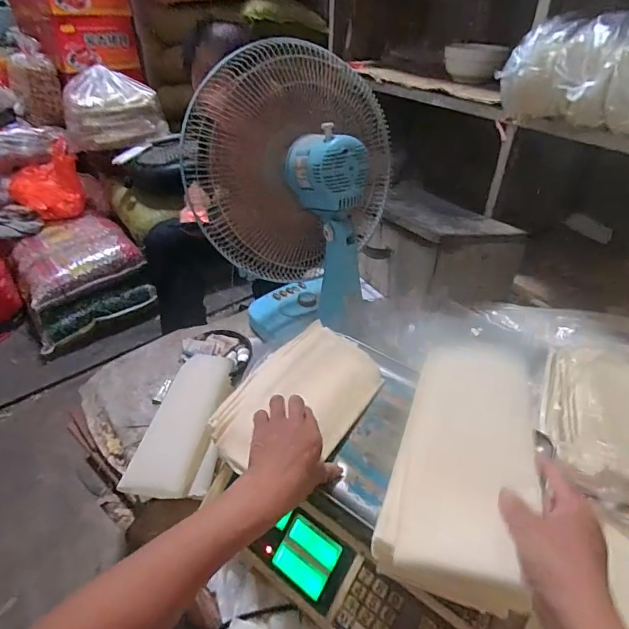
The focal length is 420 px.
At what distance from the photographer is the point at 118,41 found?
1812mm

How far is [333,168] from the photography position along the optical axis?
63.8cm

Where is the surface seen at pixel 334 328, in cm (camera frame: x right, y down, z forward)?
(3.7, 2.5, 77.2)

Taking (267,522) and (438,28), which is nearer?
(267,522)

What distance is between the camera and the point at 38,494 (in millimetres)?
1071

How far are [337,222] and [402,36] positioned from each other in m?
1.010

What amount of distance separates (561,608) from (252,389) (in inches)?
15.06

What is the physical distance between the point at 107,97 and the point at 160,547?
1.693m

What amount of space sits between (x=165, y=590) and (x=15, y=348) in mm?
1447

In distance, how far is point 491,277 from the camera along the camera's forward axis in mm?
938

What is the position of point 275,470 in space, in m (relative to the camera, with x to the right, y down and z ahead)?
(-0.037, 0.148, 0.396)

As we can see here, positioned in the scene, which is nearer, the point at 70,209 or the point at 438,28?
the point at 438,28

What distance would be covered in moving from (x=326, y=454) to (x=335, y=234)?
1.229ft

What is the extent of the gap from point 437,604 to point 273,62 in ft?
2.639

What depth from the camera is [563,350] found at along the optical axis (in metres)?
0.744

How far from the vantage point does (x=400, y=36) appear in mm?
1352

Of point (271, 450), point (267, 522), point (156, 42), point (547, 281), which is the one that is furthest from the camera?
point (156, 42)

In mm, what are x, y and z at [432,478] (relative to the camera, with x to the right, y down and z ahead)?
(114, 158, 405)

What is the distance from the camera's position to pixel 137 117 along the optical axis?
64.11 inches

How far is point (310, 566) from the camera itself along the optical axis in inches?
18.42

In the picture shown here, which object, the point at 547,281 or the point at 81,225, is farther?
the point at 81,225

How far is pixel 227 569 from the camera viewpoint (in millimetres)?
513

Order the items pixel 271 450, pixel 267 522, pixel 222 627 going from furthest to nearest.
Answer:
pixel 222 627 → pixel 271 450 → pixel 267 522
